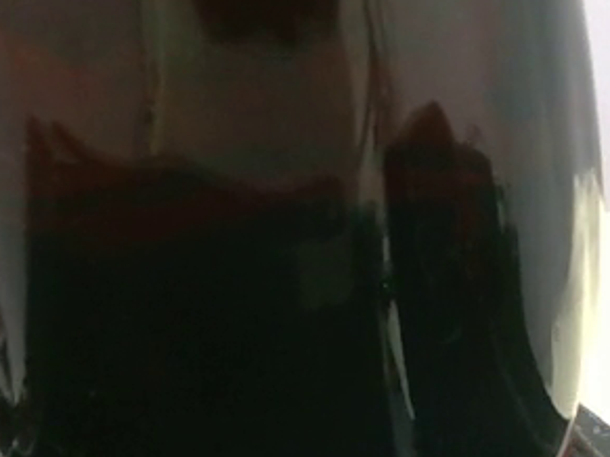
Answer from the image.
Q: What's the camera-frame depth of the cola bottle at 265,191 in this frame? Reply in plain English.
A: The cola bottle at 265,191 sits about 60mm away.
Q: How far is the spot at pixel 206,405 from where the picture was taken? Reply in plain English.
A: Maybe 65mm.
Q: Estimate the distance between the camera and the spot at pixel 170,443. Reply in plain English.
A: About 67mm.
